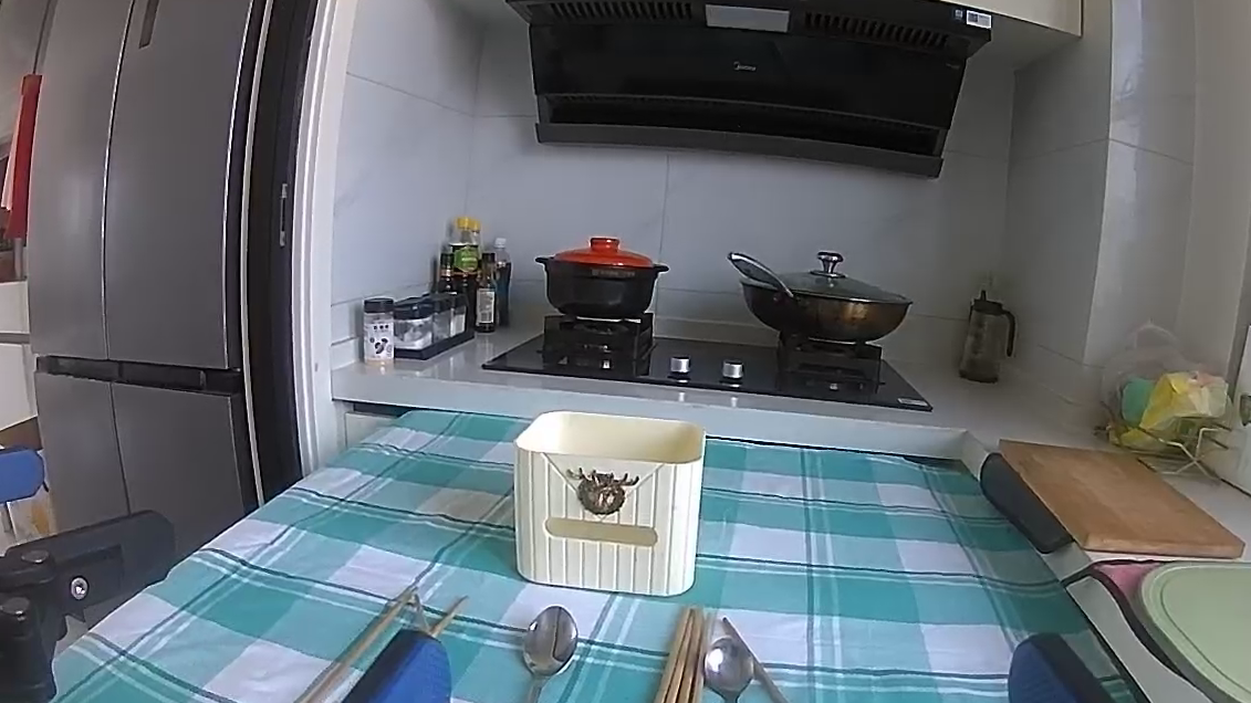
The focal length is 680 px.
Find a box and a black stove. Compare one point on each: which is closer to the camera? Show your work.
Box: pixel (606, 504), depth ≈ 54.5 cm
Black stove: pixel (809, 369), depth ≈ 119.1 cm
Comparison: 54.5 < 119.1
Answer: box
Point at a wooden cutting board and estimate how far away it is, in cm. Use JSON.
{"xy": [1111, 499], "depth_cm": 66.9}
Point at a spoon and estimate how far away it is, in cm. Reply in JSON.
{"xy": [551, 638], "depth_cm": 46.8}
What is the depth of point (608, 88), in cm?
123.9
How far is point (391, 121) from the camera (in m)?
1.03
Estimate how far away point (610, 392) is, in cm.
99.6
